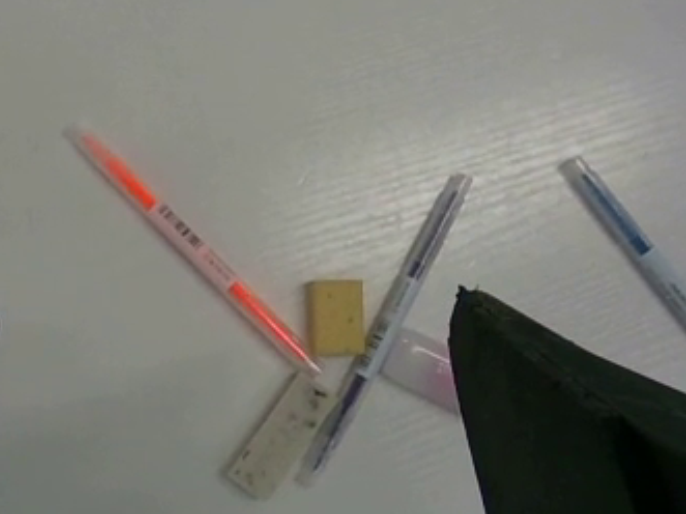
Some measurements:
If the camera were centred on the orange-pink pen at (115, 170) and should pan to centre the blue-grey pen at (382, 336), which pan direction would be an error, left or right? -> left
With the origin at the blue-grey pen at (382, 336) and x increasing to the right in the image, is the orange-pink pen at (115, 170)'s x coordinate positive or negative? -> negative
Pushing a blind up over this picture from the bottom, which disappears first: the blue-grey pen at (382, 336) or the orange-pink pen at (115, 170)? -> the blue-grey pen
